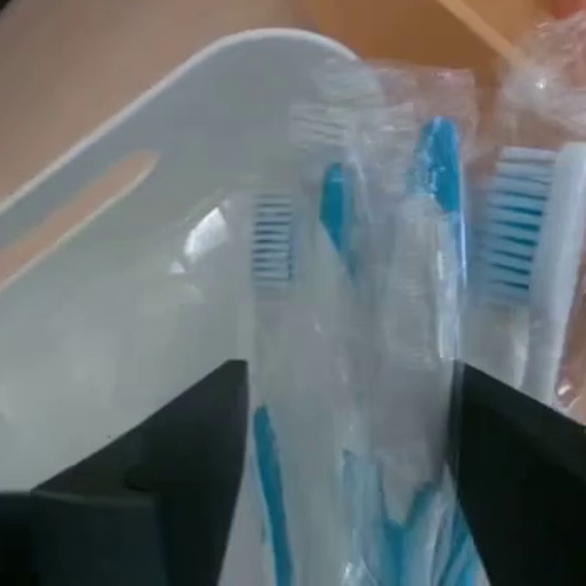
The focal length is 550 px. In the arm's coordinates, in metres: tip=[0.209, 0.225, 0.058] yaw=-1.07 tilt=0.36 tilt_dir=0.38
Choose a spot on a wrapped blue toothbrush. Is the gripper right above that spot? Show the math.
Wrapped blue toothbrush: at (387, 267)
Spot straight below the gripper: (352, 383)
Gap right in the image ~ 0.004 m
Gap up in the image ~ 0.023 m
Image right, in the arm's axes = (cos(yaw), sin(yaw)) = (cos(-1.07), sin(-1.07)) = (0.480, -0.877)
Image up, in the arm's axes = (-sin(yaw), cos(yaw)) = (0.877, 0.480)
Move = gap right * image right + gap up * image up = 0.004 * (0.480, -0.877) + 0.023 * (0.877, 0.480) = (0.022, 0.008) m
New position = tip + move = (0.209, 0.225) + (0.022, 0.008) = (0.231, 0.233) m
Length of the move = sqrt(0.022**2 + 0.008**2) = 0.023 m
Lined up (within 0.02 m)? 0.023 >= 0.02, so no
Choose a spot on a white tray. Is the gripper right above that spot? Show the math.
White tray: at (15, 351)
Spot straight below the gripper: (352, 383)
Gap right in the image ~ -0.096 m
Gap up in the image ~ 0.000 m
Image right, in the arm's axes = (cos(yaw), sin(yaw)) = (cos(-1.07), sin(-1.07)) = (0.480, -0.877)
Image up, in the arm's axes = (-sin(yaw), cos(yaw)) = (0.877, 0.480)
Move = gap right * image right + gap up * image up = -0.096 * (0.480, -0.877) + 0.000 * (0.877, 0.480) = (-0.046, 0.084) m
New position = tip + move = (0.209, 0.225) + (-0.046, 0.084) = (0.163, 0.309) m
Length of the move = sqrt((-0.046)**2 + 0.084**2) = 0.096 m
Lined up (within 0.02 m)? 0.096 >= 0.02, so no
